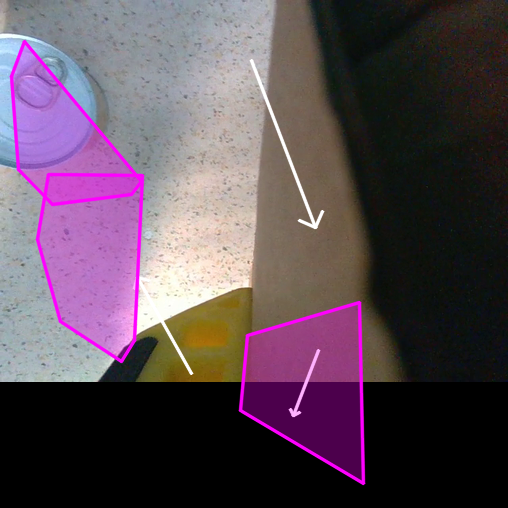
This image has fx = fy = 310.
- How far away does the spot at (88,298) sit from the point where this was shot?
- The spot at (88,298) sits about 26.6cm away.
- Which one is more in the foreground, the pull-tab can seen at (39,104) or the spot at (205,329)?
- That would be the spot at (205,329).
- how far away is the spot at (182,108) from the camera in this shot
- Estimated at 26.2cm.
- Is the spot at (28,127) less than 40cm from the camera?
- yes
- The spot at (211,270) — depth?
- 29.9cm, roughly.
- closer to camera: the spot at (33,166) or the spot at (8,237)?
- Pretty sure it's the spot at (33,166).
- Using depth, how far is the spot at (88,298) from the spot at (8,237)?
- I'd say 8.0cm.
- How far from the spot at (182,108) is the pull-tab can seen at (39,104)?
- It comes to 10.7cm.
